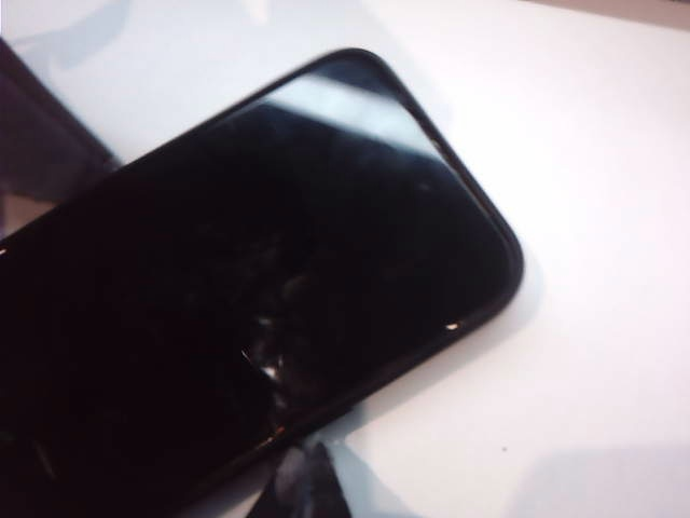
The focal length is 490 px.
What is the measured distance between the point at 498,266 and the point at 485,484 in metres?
0.043

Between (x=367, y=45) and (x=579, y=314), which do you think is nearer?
(x=579, y=314)

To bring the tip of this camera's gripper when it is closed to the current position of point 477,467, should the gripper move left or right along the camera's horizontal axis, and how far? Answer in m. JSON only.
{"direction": "right", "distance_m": 0.034}

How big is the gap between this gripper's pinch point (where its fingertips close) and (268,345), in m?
0.021

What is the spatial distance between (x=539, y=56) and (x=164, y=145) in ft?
0.317

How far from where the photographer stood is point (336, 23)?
144 mm

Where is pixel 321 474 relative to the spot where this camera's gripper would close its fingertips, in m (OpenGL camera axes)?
(0.004, 0.000, 0.012)

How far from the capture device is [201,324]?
0.101 m

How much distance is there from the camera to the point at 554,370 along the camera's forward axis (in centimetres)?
10.1

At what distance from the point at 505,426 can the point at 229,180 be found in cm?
7.8

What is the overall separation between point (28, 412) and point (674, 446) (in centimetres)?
12.8

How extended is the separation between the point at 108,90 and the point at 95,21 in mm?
32

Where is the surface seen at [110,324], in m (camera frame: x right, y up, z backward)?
(-0.051, -0.014, -0.104)

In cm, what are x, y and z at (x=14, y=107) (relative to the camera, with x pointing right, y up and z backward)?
(-8.0, 3.6, -11.7)

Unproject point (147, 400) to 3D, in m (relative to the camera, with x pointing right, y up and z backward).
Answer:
(-0.041, -0.029, -0.099)

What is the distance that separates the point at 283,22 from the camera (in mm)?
148

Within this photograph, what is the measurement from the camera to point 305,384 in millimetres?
96

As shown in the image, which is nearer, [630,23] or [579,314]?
[579,314]

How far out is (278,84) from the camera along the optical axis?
0.117 m

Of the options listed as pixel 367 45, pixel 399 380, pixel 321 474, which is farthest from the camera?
pixel 367 45

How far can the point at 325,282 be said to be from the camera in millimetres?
100

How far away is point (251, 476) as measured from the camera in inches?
3.98

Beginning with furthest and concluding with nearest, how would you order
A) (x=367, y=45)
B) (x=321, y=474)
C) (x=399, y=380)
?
(x=367, y=45)
(x=399, y=380)
(x=321, y=474)

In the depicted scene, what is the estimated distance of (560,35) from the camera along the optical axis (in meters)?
0.128

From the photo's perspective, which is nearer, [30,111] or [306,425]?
[306,425]

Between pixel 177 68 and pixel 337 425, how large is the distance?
0.377ft
